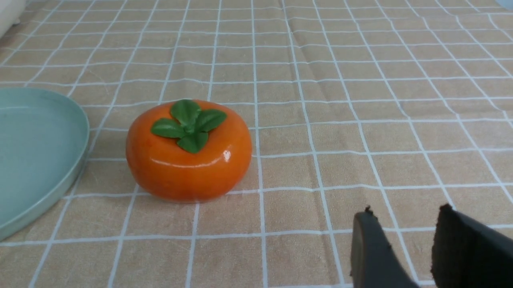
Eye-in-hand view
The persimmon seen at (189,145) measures 8.6 centimeters across.
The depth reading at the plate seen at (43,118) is 33.8 centimeters.
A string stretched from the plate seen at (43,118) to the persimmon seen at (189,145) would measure 18.6 centimeters.
